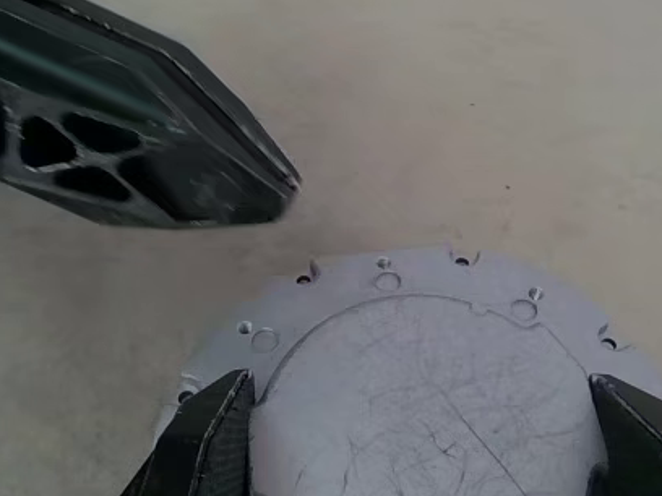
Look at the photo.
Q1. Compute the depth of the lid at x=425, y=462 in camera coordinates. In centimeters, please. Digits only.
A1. 9.2

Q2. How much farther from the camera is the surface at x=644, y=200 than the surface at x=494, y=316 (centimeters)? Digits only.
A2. 6.1

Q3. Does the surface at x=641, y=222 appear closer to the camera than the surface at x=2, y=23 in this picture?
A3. no

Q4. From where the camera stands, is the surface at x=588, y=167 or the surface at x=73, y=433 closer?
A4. surface at x=73, y=433

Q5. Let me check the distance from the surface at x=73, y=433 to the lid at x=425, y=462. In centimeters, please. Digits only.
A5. 7.5

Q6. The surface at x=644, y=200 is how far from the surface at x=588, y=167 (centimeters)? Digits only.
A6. 1.8

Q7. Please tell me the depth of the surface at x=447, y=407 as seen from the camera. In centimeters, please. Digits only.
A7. 9.8

